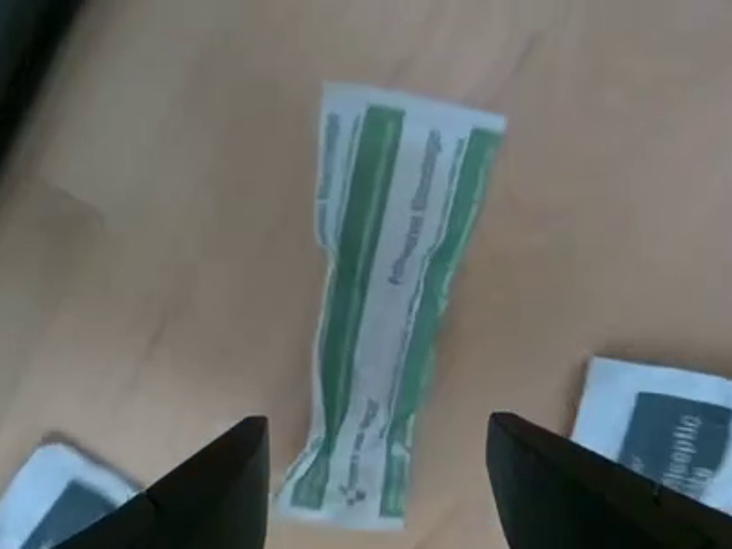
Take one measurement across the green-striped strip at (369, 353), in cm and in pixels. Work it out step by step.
Actual span ~ 8.8 cm
Endpoints: (339, 524), (416, 97)
Span in pixels = sqrt((416 - 339)**2 + (524 - 97)**2) = 434 px
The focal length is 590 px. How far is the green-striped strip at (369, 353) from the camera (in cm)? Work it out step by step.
Distance = focal length * actual span / span in pixels = 590 * 8.8 / 434 = 12.0 cm
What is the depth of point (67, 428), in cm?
11.8
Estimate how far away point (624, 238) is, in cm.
11.0
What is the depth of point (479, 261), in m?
0.110
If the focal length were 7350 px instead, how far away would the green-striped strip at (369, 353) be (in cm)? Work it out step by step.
Distance = focal length * actual span / span in pixels = 7350 * 8.8 / 434 = 149.0 cm
